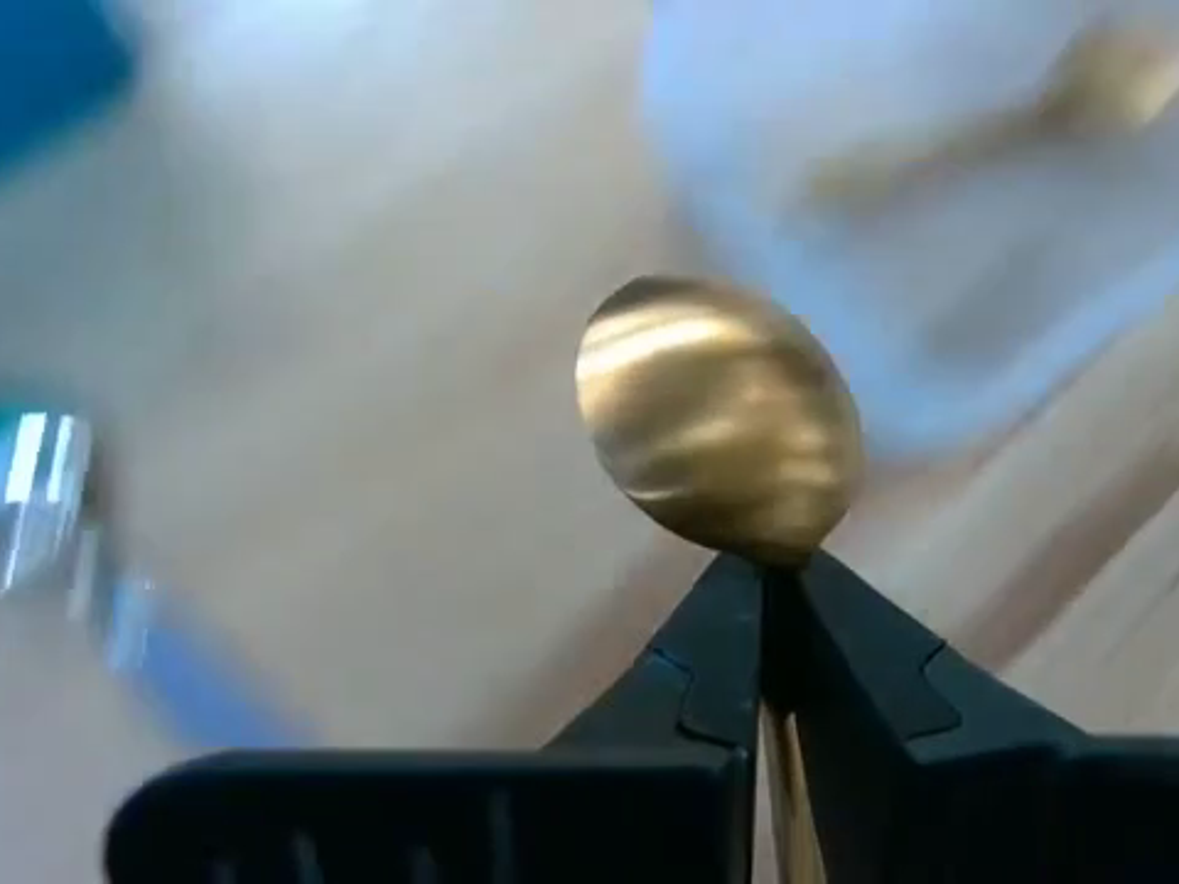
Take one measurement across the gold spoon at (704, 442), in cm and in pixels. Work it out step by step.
Real size ≈ 2.8 cm
Endpoints: (663, 524), (773, 305)
Apparent size = √((773 - 663)² + (524 - 305)²) = 245 px
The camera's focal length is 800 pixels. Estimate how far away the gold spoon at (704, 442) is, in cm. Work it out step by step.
Depth = focal length × real size / apparent size = 800 × 2.8 / 245 = 9.1 cm
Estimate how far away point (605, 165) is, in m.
0.243
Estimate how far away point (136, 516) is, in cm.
19.9
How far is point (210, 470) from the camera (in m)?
0.204
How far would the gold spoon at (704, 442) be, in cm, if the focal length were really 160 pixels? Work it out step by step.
Depth = focal length × real size / apparent size = 160 × 2.8 / 245 = 1.8 cm
